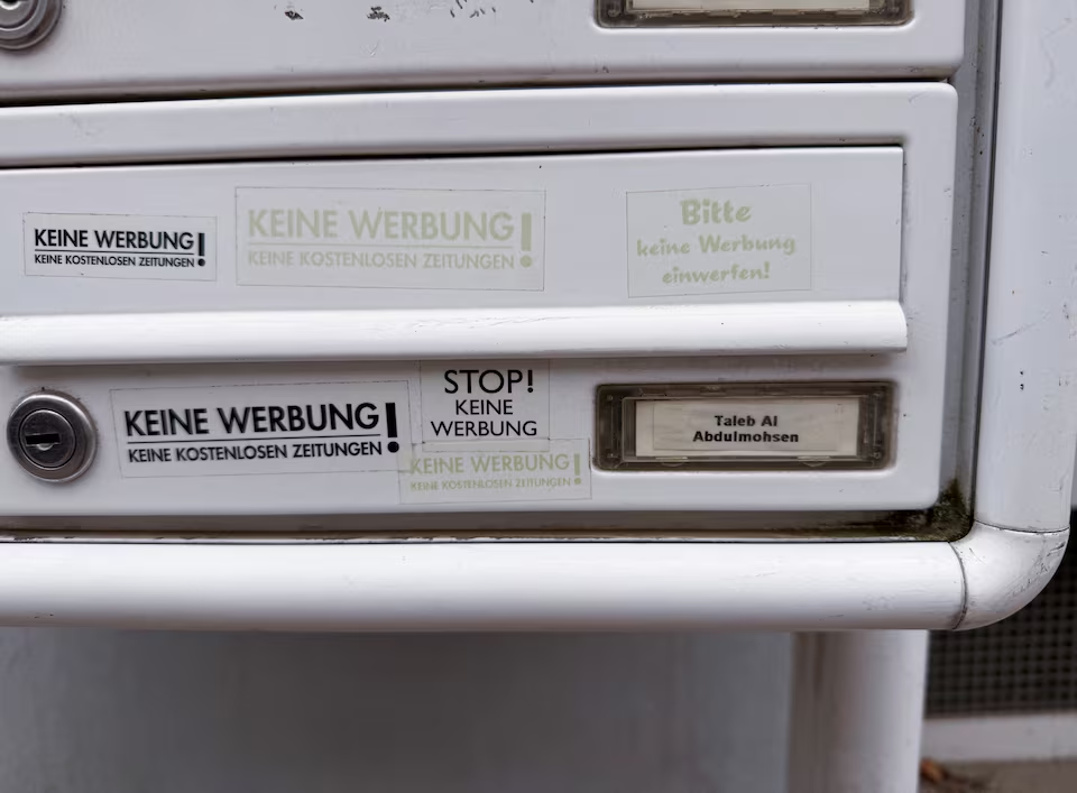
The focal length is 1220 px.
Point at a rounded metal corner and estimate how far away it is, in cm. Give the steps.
Position in the image: (1004, 570)
Edge pixels: (954, 626), (1067, 528)
Apparent size = √((1067 − 954)² + (626 − 528)²) = 150 px
Actual size ≈ 3.5 cm
Depth = focal length × actual size ÷ apparent size = 1220 × 3.5 ÷ 150 = 28.5 cm
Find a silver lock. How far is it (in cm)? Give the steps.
Position in the image: (52, 436)
Edge pixels: (19, 402), (84, 471)
Apparent size = √((84 − 19)² + (471 − 402)²) = 95 px
Actual size ≈ 2.2 cm
Depth = focal length × actual size ÷ apparent size = 1220 × 2.2 ÷ 95 = 28.3 cm
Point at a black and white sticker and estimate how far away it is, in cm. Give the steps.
Position in the image: (263, 429)
Edge pixels: (117, 433), (408, 424)
Apparent size = √((408 − 117)² + (433 − 424)²) = 291 px
Actual size ≈ 6.9 cm
Depth = focal length × actual size ÷ apparent size = 1220 × 6.9 ÷ 291 = 28.9 cm
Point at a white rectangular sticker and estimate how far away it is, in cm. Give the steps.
Position in the image: (390, 239)
Edge pixels: (238, 234), (541, 241)
Apparent size = √((541 − 238)² + (241 − 234)²) = 303 px
Actual size ≈ 7.0 cm
Depth = focal length × actual size ÷ apparent size = 1220 × 7.0 ÷ 303 = 28.2 cm
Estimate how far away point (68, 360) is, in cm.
28.0
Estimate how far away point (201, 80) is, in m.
0.276
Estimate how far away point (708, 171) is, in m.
0.275
